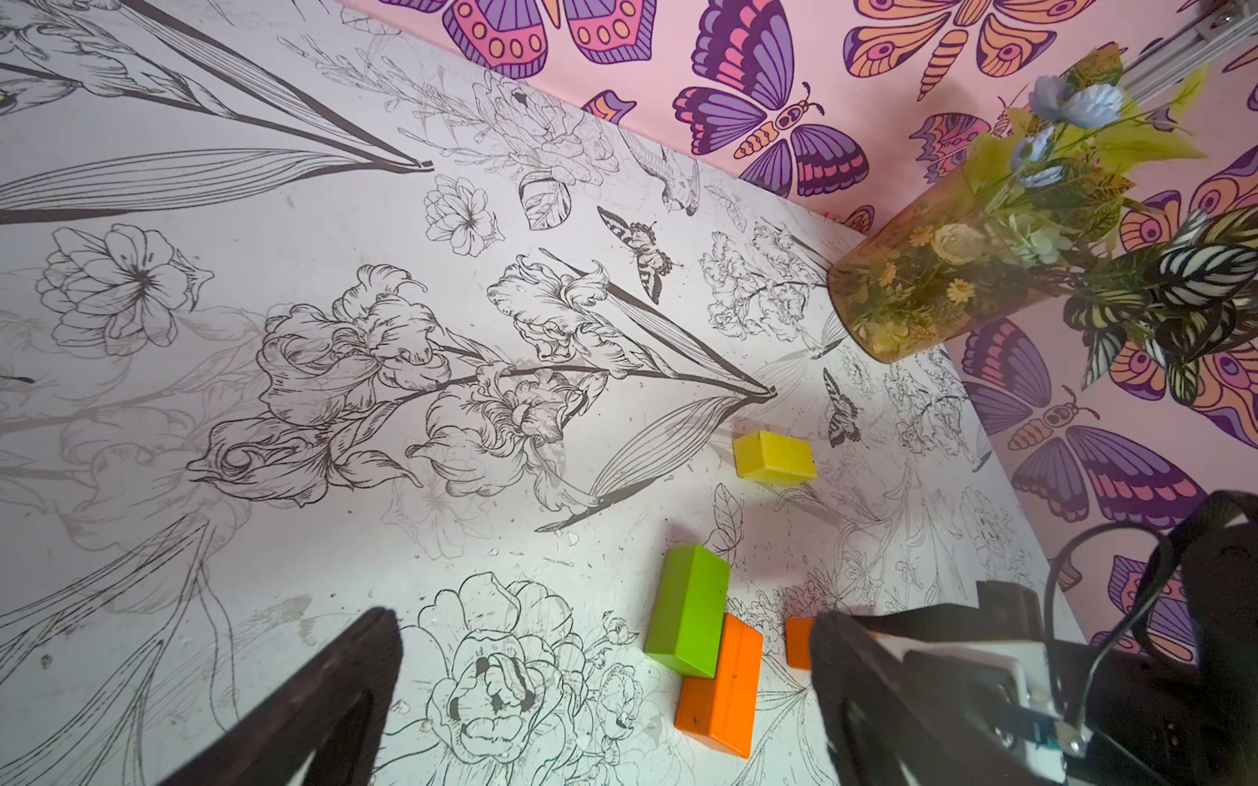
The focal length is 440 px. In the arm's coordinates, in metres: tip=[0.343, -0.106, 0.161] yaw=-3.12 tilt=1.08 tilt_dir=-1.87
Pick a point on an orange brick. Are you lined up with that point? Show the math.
Orange brick: pixel (718, 702)
Spot straight below the gripper: (448, 649)
Error right in the image ≈ 0.140 m
Error up in the image ≈ -0.023 m
Image right, in the arm's axes = (cos(yaw), sin(yaw)) = (cos(-3.12), sin(-3.12)) = (-1.000, -0.022)
Image up, in the arm's axes = (-sin(yaw), cos(yaw)) = (0.022, -1.000)
Move = error right × image right + error up × image up = 0.140 × (-1.000, -0.022) + (-0.023) × (0.022, -1.000) = (-0.141, 0.020) m
Target = tip + move = (0.343, -0.106) + (-0.141, 0.020) = (0.202, -0.086) m
Distance to move = √((-0.141)² + 0.020²) = 0.142 m
Lined up (within 0.02 m)? 0.142 ≥ 0.02, so no
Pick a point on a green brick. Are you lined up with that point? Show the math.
Green brick: pixel (683, 636)
Spot straight below the gripper: (448, 649)
Error right in the image ≈ 0.118 m
Error up in the image ≈ 0.005 m
Image right, in the arm's axes = (cos(yaw), sin(yaw)) = (cos(-3.12), sin(-3.12)) = (-1.000, -0.022)
Image up, in the arm's axes = (-sin(yaw), cos(yaw)) = (0.022, -1.000)
Move = error right × image right + error up × image up = 0.118 × (-1.000, -0.022) + 0.005 × (0.022, -1.000) = (-0.118, -0.008) m
Target = tip + move = (0.343, -0.106) + (-0.118, -0.008) = (0.225, -0.114) m
Distance to move = √((-0.118)² + (-0.008)²) = 0.118 m
Lined up (within 0.02 m)? 0.118 ≥ 0.02, so no
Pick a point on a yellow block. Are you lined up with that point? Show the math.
Yellow block: pixel (770, 456)
Spot straight below the gripper: (448, 649)
Error right in the image ≈ 0.213 m
Error up in the image ≈ 0.120 m
Image right, in the arm's axes = (cos(yaw), sin(yaw)) = (cos(-3.12), sin(-3.12)) = (-1.000, -0.022)
Image up, in the arm's axes = (-sin(yaw), cos(yaw)) = (0.022, -1.000)
Move = error right × image right + error up × image up = 0.213 × (-1.000, -0.022) + 0.120 × (0.022, -1.000) = (-0.210, -0.125) m
Target = tip + move = (0.343, -0.106) + (-0.210, -0.125) = (0.133, -0.231) m
Distance to move = √((-0.210)² + (-0.125)²) = 0.244 m
Lined up (within 0.02 m)? 0.244 ≥ 0.02, so no
